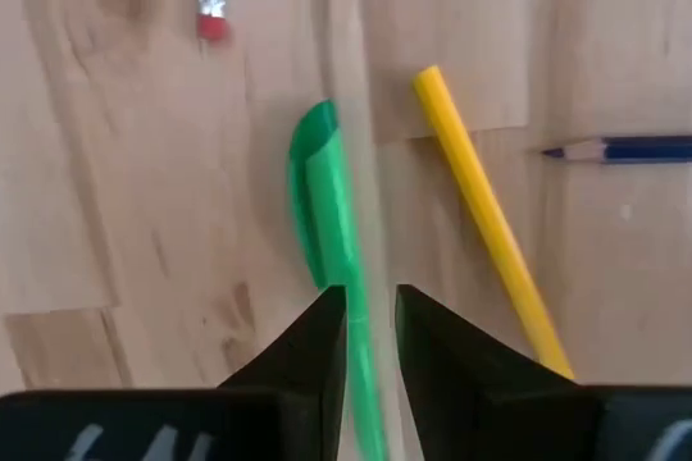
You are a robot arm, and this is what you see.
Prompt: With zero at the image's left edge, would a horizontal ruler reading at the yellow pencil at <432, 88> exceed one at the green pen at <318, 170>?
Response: Yes.

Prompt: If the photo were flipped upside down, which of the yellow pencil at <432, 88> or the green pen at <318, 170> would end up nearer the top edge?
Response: The green pen.

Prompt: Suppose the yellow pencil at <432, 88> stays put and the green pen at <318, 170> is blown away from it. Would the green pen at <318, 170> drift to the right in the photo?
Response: No.

